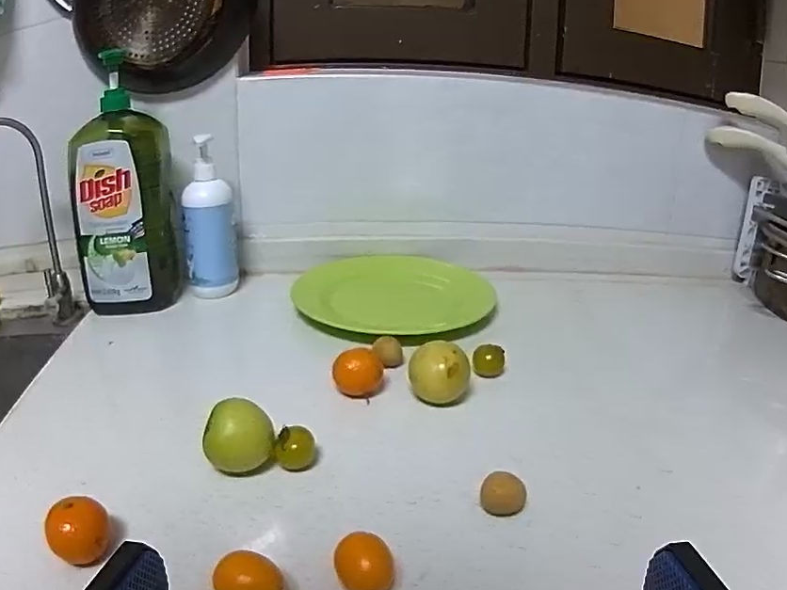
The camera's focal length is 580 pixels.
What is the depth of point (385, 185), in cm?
69.4
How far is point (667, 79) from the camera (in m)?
0.71
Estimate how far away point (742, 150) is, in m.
0.70
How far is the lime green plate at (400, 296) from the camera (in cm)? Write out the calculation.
True size ≈ 21.9 cm
Edges: (291, 296), (495, 296)
Apparent size = 495 - 291 = 204 px
Distance = focal length * true size / apparent size = 580 * 21.9 / 204 = 62.3 cm
